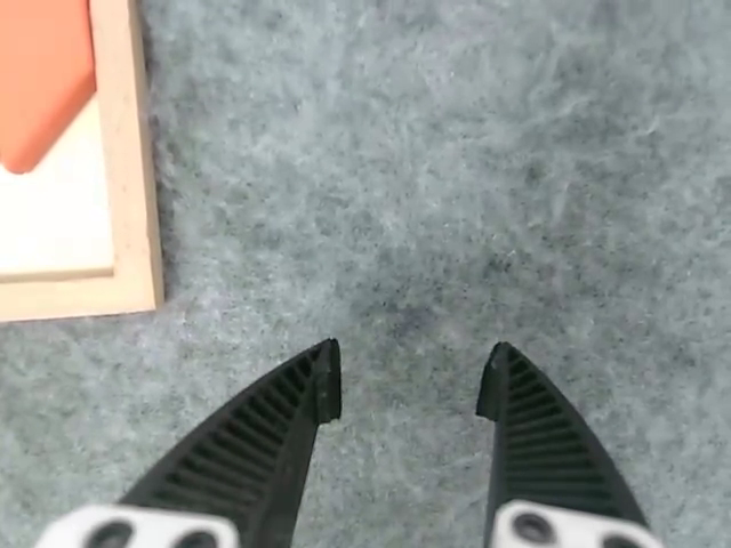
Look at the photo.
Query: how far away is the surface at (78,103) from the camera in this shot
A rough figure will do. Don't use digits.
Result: Thirteen centimetres.
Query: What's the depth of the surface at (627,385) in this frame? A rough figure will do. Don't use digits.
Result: Sixteen centimetres.
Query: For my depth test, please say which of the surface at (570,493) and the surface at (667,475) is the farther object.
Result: The surface at (667,475).
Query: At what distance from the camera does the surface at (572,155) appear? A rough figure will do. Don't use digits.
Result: Fifteen centimetres.
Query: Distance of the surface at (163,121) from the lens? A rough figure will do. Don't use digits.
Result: Fourteen centimetres.
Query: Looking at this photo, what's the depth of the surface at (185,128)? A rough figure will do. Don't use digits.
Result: Fourteen centimetres.
